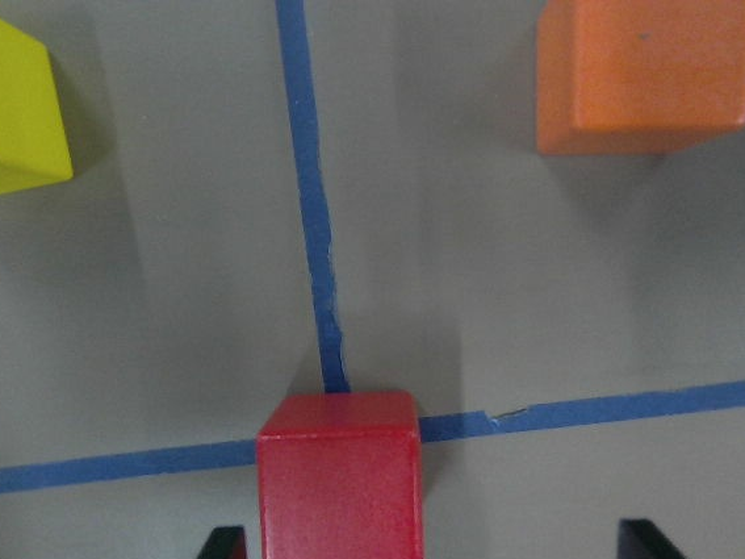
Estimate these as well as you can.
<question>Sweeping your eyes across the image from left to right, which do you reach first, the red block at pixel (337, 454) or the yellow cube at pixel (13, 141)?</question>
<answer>The yellow cube.</answer>
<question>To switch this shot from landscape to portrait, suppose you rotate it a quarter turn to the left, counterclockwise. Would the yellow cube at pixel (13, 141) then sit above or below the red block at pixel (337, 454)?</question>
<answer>Below.</answer>
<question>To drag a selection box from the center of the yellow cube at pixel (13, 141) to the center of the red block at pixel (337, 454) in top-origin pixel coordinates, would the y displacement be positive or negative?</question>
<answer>Positive.</answer>
